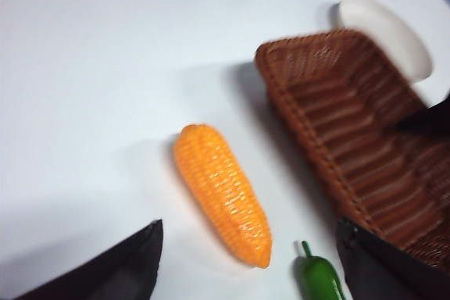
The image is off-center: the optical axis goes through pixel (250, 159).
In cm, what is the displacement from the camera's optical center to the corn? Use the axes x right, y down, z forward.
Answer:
(-2.3, 2.5, 28.6)
